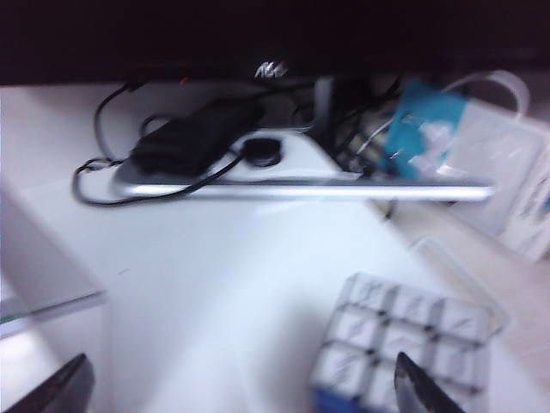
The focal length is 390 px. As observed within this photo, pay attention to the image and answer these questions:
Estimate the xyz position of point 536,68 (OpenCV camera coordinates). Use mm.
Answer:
(200, -107, 305)

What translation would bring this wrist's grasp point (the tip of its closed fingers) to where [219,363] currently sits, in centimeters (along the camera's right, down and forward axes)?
(-2.4, 5.0, 12.0)

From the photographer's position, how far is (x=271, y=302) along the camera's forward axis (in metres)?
0.24

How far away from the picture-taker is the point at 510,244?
334 mm

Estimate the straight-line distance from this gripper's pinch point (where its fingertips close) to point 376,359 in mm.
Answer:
74

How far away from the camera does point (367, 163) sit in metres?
0.39

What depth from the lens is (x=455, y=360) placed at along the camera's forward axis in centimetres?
14.6

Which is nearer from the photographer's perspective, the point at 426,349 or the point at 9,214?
the point at 426,349

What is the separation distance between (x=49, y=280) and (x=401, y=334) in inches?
9.37

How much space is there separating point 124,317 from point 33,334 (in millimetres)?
53

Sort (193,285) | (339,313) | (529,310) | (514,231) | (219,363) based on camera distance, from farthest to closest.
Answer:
(514,231) → (529,310) → (193,285) → (219,363) → (339,313)

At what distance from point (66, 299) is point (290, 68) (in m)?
0.23

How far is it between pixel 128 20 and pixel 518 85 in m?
0.31

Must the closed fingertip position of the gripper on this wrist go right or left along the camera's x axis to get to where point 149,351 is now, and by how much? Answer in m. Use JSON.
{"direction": "left", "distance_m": 0.066}

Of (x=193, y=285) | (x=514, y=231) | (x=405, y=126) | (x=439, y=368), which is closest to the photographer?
(x=439, y=368)

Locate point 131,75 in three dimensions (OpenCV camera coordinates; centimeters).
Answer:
(-12.6, -11.1, 33.5)

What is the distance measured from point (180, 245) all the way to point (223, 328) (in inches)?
3.31

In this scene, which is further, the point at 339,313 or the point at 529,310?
the point at 529,310

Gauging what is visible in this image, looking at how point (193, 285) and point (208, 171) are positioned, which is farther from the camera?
point (208, 171)

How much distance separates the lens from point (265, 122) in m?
0.43

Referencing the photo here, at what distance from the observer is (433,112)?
0.37m

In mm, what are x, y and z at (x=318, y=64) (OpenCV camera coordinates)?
(31, -113, 313)

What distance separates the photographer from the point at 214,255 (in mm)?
281

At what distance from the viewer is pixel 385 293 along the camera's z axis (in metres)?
0.17

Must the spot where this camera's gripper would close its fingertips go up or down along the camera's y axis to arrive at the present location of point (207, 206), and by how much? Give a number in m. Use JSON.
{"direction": "up", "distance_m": 0.036}

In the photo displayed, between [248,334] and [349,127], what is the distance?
276 millimetres

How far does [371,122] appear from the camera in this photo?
17.15 inches
